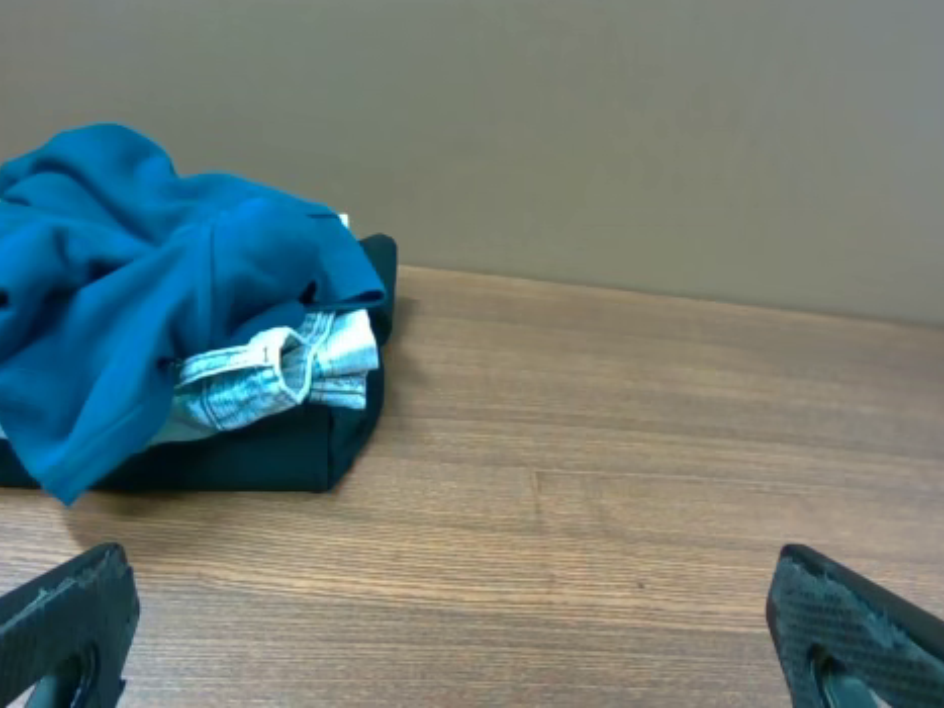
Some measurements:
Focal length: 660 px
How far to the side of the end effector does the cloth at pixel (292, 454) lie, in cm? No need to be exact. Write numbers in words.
eight centimetres left
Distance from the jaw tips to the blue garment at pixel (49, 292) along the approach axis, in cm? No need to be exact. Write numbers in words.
twenty centimetres
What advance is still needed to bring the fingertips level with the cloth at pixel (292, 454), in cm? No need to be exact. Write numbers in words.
twenty-one centimetres
